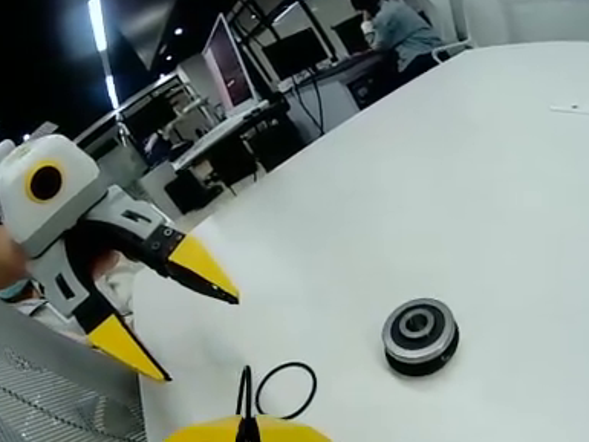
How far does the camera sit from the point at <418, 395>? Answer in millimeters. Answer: 142 mm
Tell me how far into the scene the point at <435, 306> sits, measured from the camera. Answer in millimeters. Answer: 165 mm
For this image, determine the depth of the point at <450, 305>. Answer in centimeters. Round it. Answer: 18 cm
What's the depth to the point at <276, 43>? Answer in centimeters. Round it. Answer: 239 cm
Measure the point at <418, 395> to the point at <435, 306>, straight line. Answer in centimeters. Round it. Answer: 5 cm
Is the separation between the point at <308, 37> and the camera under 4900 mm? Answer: Yes
